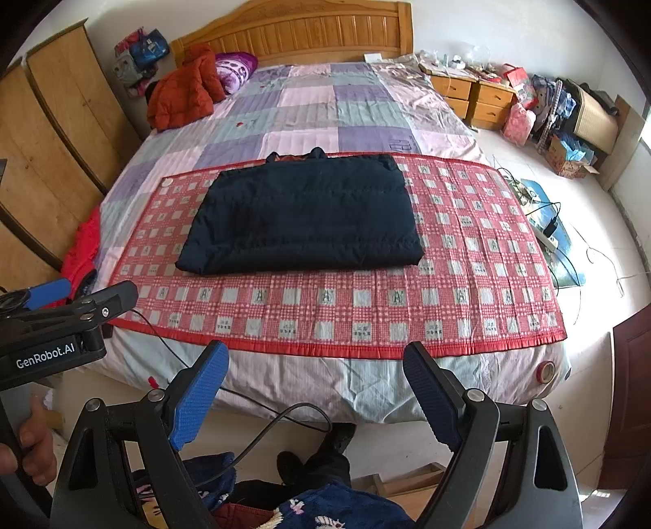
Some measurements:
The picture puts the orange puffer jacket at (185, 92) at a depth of 115.1 cm.
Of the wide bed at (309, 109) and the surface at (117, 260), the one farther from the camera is the wide bed at (309, 109).
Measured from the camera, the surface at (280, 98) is 120.1 cm away.
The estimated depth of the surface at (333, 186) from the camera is 67.7 cm.
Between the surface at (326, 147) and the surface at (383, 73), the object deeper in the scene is the surface at (383, 73).
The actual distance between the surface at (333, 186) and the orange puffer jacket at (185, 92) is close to 140.5 cm.
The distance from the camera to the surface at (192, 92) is 114.1 cm.
